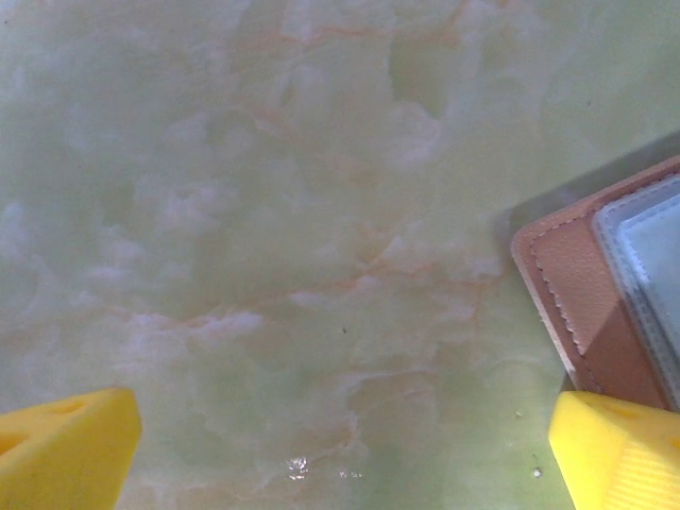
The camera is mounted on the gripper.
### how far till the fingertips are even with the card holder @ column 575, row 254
0.5 inches

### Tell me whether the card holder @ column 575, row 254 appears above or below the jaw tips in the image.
above

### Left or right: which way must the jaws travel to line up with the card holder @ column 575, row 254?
right

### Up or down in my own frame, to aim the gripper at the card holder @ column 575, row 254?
up

